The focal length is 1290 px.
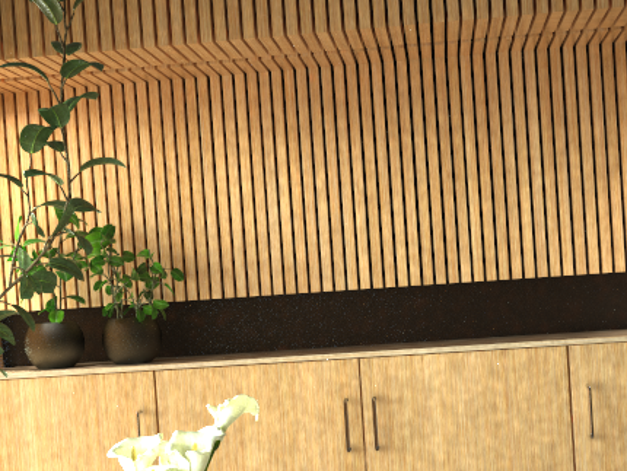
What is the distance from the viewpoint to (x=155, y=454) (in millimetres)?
2496

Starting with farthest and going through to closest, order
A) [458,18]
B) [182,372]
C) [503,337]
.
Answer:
[503,337]
[182,372]
[458,18]

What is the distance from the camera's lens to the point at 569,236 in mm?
8116

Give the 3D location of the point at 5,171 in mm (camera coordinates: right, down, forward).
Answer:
(-2012, -414, 8497)

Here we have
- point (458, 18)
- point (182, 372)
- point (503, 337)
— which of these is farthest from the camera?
point (503, 337)

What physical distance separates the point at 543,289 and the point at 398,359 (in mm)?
1276

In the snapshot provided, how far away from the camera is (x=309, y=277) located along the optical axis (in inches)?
334

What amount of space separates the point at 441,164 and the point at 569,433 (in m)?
1.98

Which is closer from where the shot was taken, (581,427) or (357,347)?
(581,427)

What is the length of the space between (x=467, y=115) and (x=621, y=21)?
3.92ft

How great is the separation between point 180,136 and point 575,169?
2.52m

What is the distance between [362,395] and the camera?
761 cm

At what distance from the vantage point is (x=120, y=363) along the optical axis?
798cm

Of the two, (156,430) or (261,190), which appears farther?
(261,190)

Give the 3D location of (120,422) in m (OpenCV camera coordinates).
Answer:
(-1.17, 1.13, 7.75)

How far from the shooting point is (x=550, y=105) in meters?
8.35

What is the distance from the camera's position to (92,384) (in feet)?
25.5

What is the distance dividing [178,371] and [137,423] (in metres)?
0.40

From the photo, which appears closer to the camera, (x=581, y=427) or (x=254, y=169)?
(x=581, y=427)

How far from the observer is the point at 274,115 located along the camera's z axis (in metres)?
8.33

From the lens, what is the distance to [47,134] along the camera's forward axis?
19.1ft

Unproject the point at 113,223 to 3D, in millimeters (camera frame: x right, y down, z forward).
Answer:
(-1300, -72, 8416)

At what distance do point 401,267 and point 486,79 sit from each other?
134 centimetres
